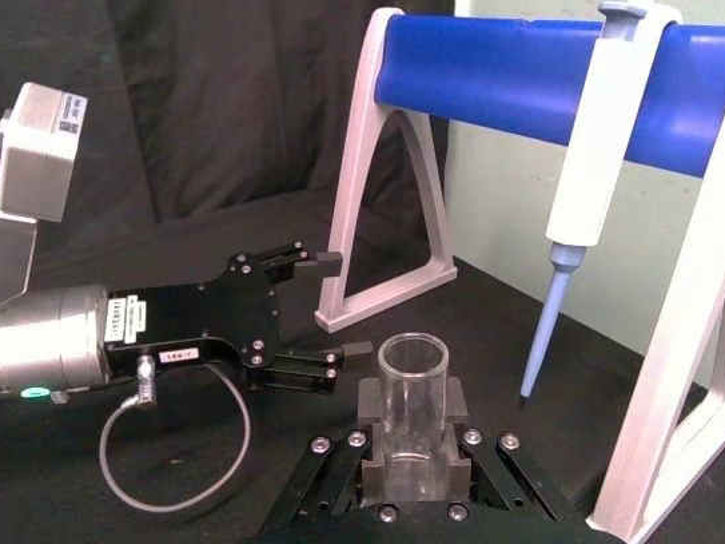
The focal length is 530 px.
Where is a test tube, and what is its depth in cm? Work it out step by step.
Position in the image: (414, 357)
Edge pixels: (383, 417), (445, 417)
Size in the image = 445 - 383 = 62 px
True size ≈ 1.6 cm
Distance from the camera = focal length * true size / size in the image = 530 * 1.6 / 62 = 13.7 cm
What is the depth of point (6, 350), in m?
0.264
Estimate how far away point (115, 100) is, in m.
0.644
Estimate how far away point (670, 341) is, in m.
0.255
